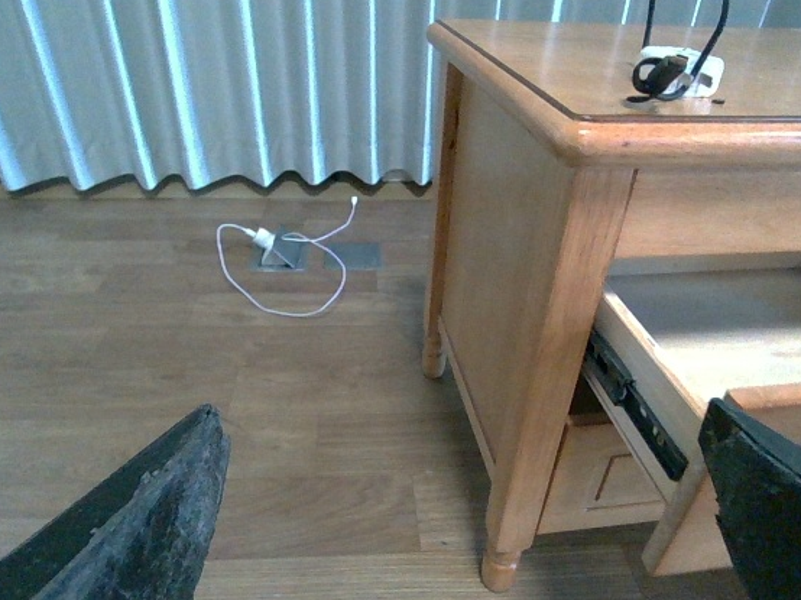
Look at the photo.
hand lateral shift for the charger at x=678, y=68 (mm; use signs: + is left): -158
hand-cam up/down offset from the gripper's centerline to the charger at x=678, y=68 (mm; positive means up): 25
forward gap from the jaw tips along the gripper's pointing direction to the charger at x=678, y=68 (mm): 291
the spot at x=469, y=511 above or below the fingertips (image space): below
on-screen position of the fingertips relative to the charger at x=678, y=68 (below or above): below
